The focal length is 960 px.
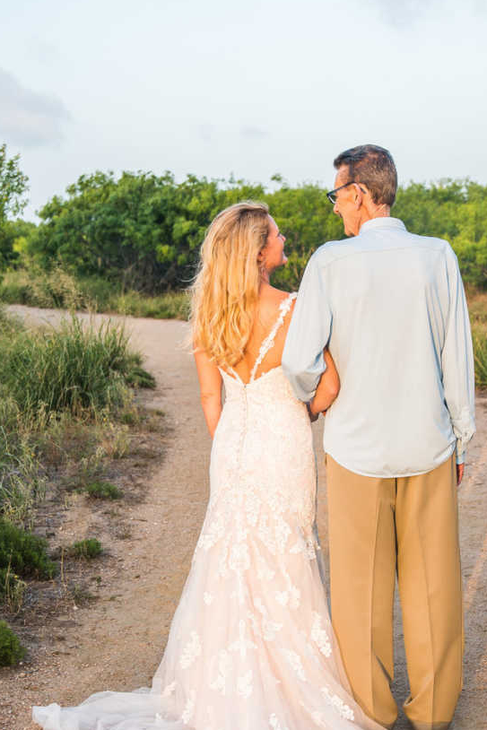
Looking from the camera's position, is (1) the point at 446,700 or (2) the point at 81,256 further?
(2) the point at 81,256

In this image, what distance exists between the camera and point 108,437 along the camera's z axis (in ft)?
30.9

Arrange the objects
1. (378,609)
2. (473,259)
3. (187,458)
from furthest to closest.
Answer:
(473,259) → (187,458) → (378,609)

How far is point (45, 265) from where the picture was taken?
81.3ft

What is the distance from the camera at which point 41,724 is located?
407cm

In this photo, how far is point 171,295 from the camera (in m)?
23.1

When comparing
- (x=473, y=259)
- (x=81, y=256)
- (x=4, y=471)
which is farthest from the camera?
(x=81, y=256)

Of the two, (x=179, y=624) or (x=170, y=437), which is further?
(x=170, y=437)

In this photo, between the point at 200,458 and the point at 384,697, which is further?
the point at 200,458

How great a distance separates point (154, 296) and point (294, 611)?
20.3m

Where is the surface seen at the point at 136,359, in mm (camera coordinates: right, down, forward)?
(-1382, -73, 12553)

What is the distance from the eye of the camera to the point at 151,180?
25250mm

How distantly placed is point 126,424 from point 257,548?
641 centimetres

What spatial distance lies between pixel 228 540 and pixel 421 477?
2.81 ft

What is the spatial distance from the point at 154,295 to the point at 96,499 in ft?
53.7

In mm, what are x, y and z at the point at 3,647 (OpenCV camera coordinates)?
(-1212, 1430, 4872)

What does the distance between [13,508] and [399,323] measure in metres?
4.25

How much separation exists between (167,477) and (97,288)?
546 inches

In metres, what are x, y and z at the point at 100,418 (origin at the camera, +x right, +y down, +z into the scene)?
(-1.45, 0.54, 9.78)

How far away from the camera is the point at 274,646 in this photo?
3.77 meters

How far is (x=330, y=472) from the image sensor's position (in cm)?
374

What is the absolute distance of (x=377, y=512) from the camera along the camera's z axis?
11.9 feet

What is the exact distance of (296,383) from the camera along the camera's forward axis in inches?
142
